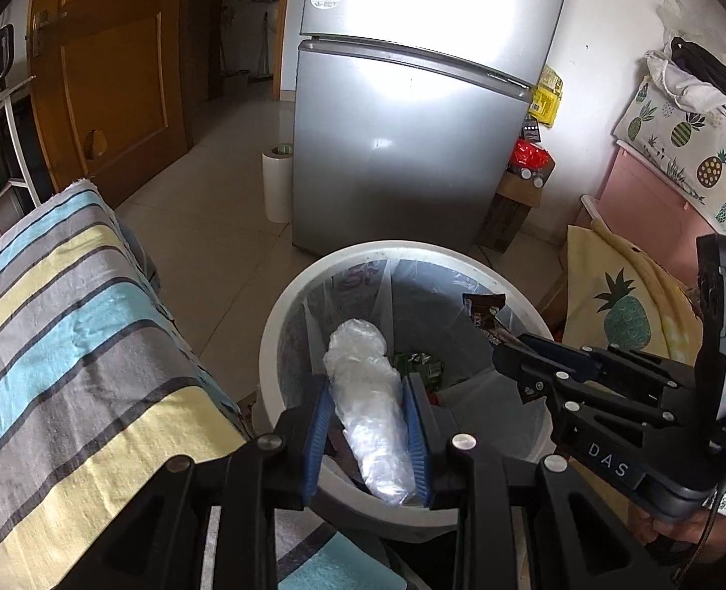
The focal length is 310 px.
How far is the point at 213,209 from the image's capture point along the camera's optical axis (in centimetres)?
103.5

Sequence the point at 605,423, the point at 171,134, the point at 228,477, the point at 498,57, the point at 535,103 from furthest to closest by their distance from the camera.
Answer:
1. the point at 171,134
2. the point at 535,103
3. the point at 498,57
4. the point at 605,423
5. the point at 228,477

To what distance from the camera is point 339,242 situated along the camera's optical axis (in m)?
0.834

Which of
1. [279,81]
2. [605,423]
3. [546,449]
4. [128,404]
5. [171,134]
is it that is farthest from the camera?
[279,81]

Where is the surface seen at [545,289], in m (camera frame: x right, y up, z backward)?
(0.666, 0.022, -0.988)

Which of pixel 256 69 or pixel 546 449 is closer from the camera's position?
pixel 546 449

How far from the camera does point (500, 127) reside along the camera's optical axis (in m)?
0.493

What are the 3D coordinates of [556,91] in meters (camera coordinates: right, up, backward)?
(0.610, 0.651, -0.675)

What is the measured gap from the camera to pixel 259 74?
8.563 feet

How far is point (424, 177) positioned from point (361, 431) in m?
0.616

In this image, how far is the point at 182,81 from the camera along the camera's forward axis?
1.040m

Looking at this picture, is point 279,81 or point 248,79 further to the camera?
point 248,79

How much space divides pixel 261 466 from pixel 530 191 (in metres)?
1.027

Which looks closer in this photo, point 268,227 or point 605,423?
point 605,423

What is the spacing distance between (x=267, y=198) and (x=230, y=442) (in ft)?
3.133

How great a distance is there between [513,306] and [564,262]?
1078 mm

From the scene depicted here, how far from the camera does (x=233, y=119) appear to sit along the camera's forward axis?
171.7 cm

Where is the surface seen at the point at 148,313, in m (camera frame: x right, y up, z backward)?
(-0.140, -0.011, -0.166)

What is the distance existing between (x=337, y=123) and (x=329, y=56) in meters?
0.154

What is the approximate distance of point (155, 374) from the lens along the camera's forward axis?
0.134 metres

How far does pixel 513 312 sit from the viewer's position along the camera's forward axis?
0.879 feet

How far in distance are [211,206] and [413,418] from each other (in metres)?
1.181

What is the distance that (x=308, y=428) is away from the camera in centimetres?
8.4
